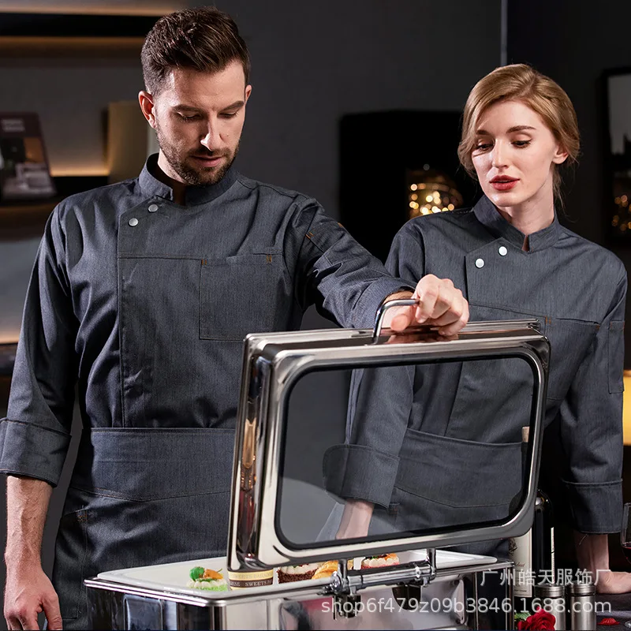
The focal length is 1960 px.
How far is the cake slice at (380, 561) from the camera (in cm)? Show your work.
Opposite edges: (360, 565), (399, 558)
Real size ≈ 4.5 cm
Size in pixels = √((399 − 360)² + (565 − 558)²) = 40 px
Distance = focal length × real size ÷ size in pixels = 1960 × 4.5 ÷ 40 = 220.5 cm
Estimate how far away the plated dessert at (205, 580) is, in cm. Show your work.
Opposite edges: (189, 576), (226, 581)
Real size ≈ 4.2 cm
Size in pixels = √((226 − 189)² + (581 − 576)²) = 37 px
Distance = focal length × real size ÷ size in pixels = 1960 × 4.2 ÷ 37 = 222.5 cm
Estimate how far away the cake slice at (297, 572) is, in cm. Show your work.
Opposite edges: (277, 572), (318, 568)
Real size ≈ 4.8 cm
Size in pixels = √((318 − 277)² + (572 − 568)²) = 41 px
Distance = focal length × real size ÷ size in pixels = 1960 × 4.8 ÷ 41 = 229.5 cm
